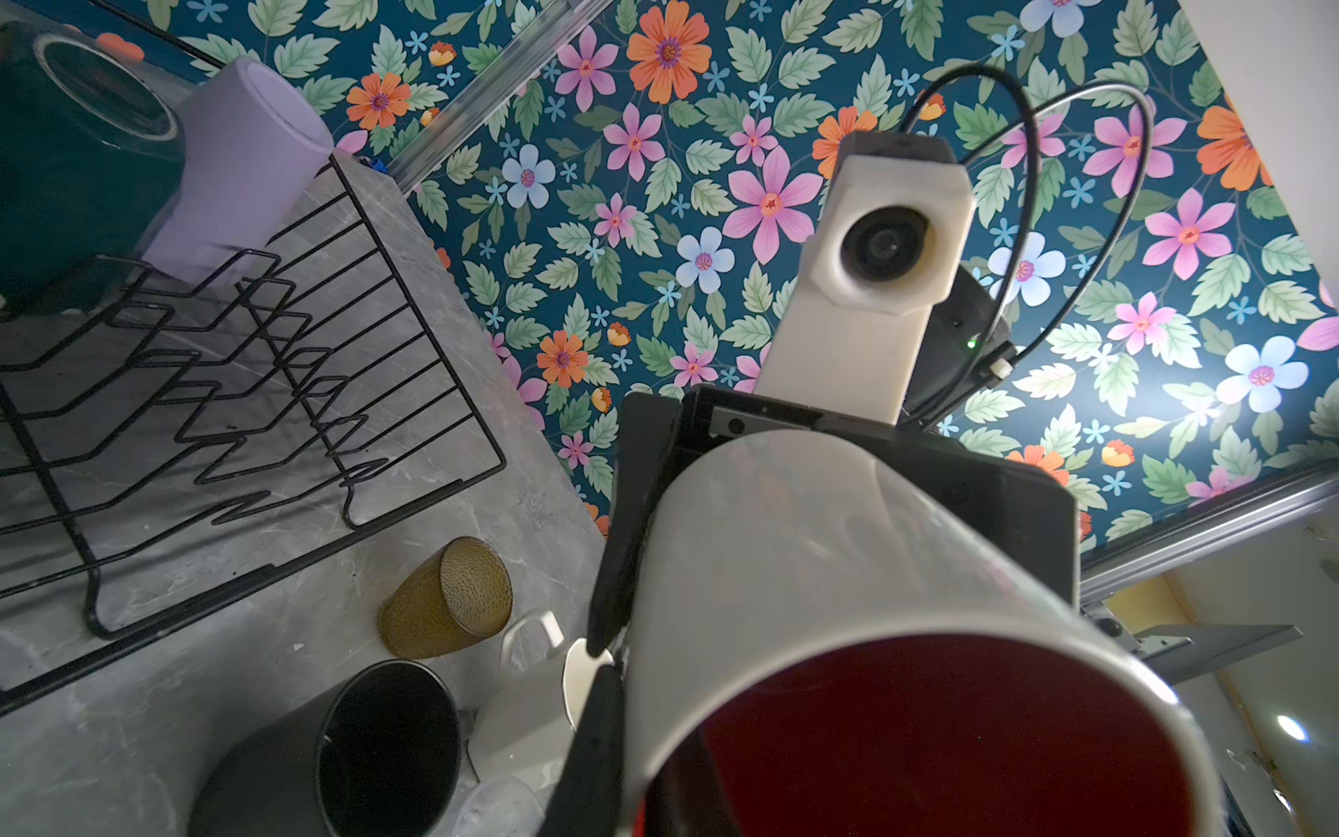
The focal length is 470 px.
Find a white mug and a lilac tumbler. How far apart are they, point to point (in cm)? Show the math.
White mug: at (527, 722), depth ≈ 33.7 cm
Lilac tumbler: at (258, 137), depth ≈ 28.9 cm
Offset across the image ≈ 39.9 cm
Depth offset = 33.7 - 28.9 = 4.8 cm
Total distance = sqrt(offset across the image^2 + depth offset^2) = sqrt(39.9^2 + 4.8^2) = 40.2 cm
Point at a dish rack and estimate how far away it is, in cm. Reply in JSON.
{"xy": [211, 413], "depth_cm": 32.4}
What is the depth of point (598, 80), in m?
0.689
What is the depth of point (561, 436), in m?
0.805
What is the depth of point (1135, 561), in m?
0.628
